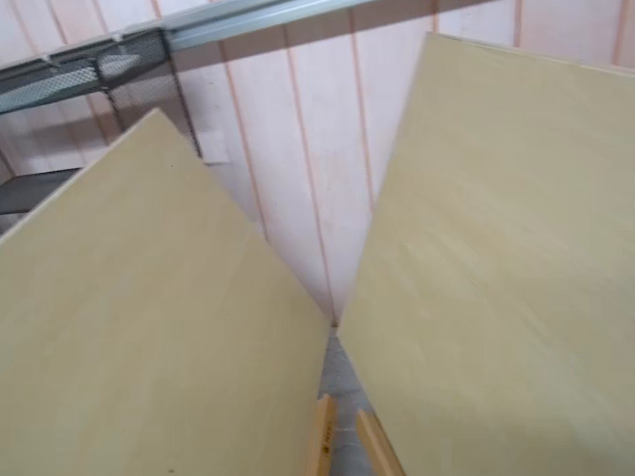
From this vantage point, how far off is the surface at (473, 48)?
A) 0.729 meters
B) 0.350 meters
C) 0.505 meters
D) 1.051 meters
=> B
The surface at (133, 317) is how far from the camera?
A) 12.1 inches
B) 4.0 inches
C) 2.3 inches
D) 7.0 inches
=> A
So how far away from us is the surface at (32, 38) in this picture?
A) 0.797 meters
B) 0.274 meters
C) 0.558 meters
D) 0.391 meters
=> C
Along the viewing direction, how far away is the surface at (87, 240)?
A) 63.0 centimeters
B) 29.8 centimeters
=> B
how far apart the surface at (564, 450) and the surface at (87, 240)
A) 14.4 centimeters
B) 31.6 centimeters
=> B
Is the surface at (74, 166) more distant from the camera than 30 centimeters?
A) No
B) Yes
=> B
